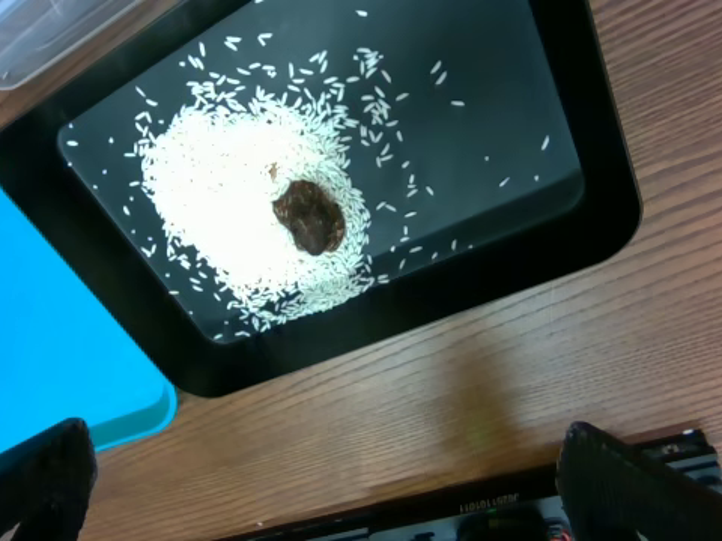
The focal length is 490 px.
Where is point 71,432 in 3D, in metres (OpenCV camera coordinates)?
(-0.053, 0.029, 0.084)

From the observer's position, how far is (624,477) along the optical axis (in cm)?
7.8

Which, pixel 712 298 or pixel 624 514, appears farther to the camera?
pixel 712 298

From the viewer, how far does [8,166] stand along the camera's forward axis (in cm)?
22.9

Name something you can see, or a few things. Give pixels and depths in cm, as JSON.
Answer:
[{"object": "black tray", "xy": [554, 136], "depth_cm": 24.7}]

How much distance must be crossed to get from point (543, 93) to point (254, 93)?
0.456 feet

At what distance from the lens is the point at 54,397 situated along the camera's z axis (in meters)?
0.359

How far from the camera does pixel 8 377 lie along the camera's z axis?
0.351m

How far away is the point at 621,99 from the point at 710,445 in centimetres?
25.4

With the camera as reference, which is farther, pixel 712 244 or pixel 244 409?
pixel 244 409

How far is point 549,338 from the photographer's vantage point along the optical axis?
311 millimetres

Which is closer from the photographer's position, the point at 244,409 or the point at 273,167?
the point at 273,167

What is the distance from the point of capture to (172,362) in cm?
29.6

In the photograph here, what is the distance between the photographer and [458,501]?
1.178 feet

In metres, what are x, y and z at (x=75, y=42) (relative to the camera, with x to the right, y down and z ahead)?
(-0.141, -0.113, 0.228)

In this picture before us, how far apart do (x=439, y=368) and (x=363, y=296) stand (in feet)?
0.253

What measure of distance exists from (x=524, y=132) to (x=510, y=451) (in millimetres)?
235

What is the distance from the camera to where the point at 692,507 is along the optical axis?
0.066 m
